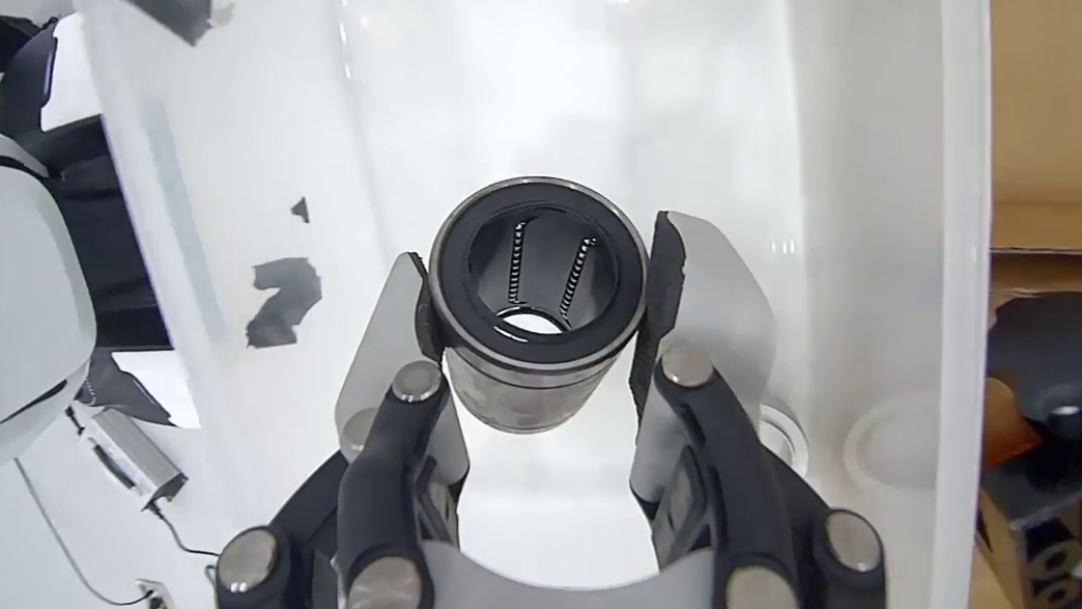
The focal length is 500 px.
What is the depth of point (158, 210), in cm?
13.6
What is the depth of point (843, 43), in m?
0.16
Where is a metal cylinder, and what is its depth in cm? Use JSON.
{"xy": [533, 357], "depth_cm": 10.4}
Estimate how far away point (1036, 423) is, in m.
0.12
